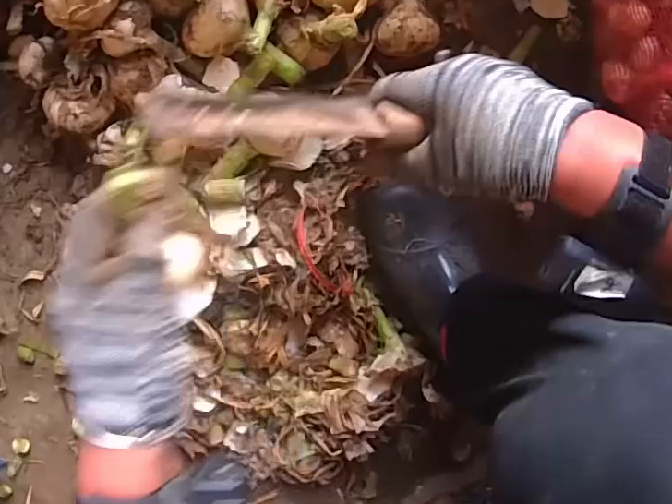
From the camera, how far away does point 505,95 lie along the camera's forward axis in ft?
0.94

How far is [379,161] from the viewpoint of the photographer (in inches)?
13.45

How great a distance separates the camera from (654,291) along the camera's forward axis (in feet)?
0.94

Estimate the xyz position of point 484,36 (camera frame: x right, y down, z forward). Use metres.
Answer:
(0.140, -0.200, 0.491)

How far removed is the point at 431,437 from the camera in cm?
60.1

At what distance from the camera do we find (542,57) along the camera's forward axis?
0.49m

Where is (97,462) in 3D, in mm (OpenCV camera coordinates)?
(-123, 111, 264)

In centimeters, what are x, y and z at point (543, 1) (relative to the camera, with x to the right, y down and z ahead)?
(20.1, -23.8, 48.1)

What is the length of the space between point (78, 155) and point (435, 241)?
1.128ft

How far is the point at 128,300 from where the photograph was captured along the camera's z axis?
0.850 feet

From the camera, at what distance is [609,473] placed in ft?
0.62

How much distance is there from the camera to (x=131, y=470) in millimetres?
272

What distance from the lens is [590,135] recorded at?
10.85 inches
